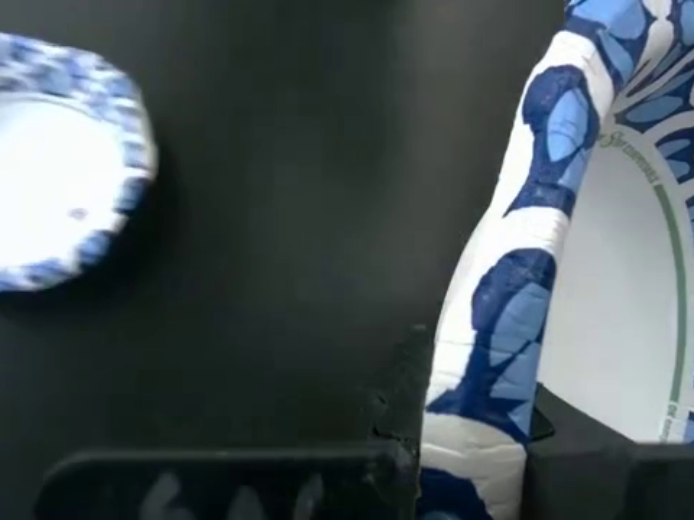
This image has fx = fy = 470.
Need depth of the bowl at pixel column 623, row 259 from the camera. In cm, please.

15.4cm.

Need depth of the spot at column 477, row 90 from the camera. In cm, please.

39.6cm.

Need depth of the spot at column 16, row 312 from the camera. In cm, please.

33.1cm.

